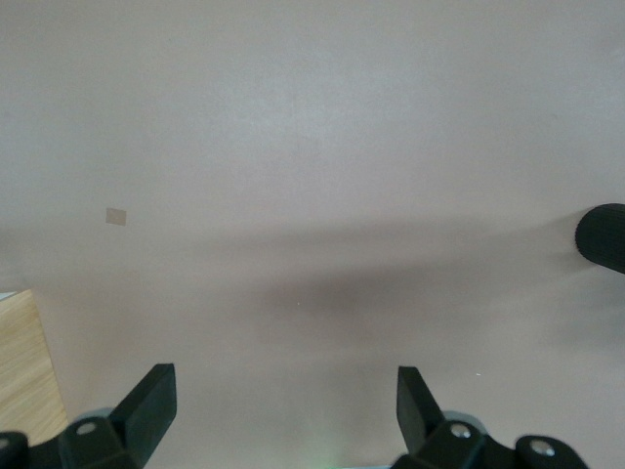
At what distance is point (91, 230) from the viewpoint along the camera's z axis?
1.874 feet

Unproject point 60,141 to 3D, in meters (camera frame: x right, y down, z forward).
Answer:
(-0.370, -0.138, 0.544)

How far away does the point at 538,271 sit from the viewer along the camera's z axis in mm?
590

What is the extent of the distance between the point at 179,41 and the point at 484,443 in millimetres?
577

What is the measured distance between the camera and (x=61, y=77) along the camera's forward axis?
526 millimetres

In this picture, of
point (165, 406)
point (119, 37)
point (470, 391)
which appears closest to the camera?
point (165, 406)

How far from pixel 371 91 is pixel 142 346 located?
1.748ft

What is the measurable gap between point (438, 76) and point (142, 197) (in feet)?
1.53

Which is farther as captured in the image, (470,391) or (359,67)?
(470,391)

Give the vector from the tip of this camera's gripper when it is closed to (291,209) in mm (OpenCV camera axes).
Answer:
(-24, -100, 403)

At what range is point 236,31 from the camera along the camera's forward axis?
51.6cm

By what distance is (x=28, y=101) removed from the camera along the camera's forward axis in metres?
0.53

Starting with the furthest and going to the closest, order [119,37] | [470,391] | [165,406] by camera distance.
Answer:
[470,391]
[119,37]
[165,406]

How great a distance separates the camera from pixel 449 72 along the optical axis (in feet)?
1.74

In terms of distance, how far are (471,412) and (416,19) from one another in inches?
24.62

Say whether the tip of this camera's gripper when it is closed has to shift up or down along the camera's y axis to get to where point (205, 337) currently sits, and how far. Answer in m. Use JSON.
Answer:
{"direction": "down", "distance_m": 0.104}

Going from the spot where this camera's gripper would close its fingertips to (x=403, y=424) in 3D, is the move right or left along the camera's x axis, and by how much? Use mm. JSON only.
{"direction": "right", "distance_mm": 45}

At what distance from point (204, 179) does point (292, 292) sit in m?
0.22

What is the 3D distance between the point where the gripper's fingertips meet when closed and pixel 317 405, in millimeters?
524

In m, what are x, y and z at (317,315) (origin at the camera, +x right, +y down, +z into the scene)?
(0.005, 0.125, 0.602)

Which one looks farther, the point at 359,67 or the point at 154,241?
the point at 154,241

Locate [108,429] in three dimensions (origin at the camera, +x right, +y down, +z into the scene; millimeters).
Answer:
(-57, 54, 104)

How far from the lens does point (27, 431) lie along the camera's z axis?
0.56 meters

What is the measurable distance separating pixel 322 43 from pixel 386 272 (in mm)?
344

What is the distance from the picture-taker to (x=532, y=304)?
1.971 feet

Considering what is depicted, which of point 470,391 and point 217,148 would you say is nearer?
point 217,148

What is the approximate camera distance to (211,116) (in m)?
0.54
